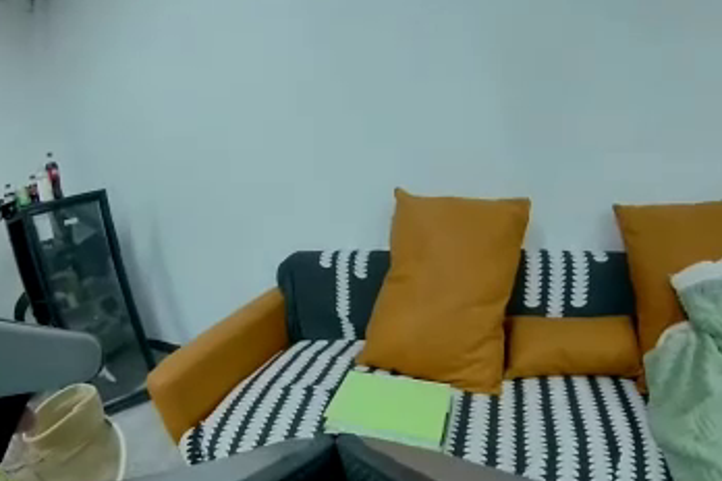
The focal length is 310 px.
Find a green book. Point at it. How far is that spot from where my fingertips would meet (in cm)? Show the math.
Where the fingertips would meet: pixel (315, 430), depth ≈ 10.7 cm
Green book: pixel (389, 405), depth ≈ 64.6 cm
Forward = object depth - fingertip depth = 64.6 - 10.7 = 53.9 cm
Right of the fingertips ≈ 12.3 cm
Down from the fingertips ≈ 21.0 cm
Total distance = √(forward² + right² + down²) = √(53.9² + 12.3² + 21.0²) = 59.1 cm
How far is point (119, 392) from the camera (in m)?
1.358
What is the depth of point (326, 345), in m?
1.052
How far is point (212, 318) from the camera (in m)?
1.505
